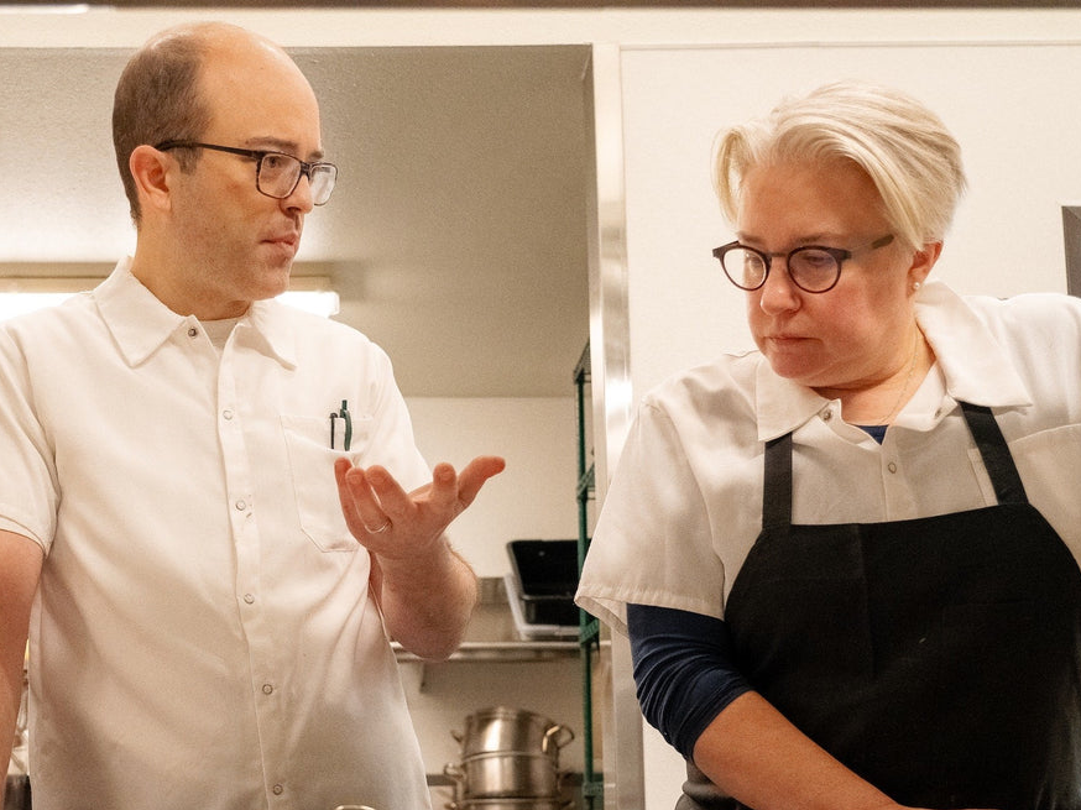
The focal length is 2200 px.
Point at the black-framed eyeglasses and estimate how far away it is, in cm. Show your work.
Position in the image: (797, 262)
Opposite edges: (724, 267), (893, 241)
Span in pixels = √((893 − 724)² + (267 − 241)²) = 171 px
Actual span ≈ 13.0 cm
Depth = focal length × actual span / span in pixels = 2200 × 13.0 / 171 = 167.3 cm
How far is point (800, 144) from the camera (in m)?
1.651
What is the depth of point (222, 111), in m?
1.798
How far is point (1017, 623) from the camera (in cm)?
164.9
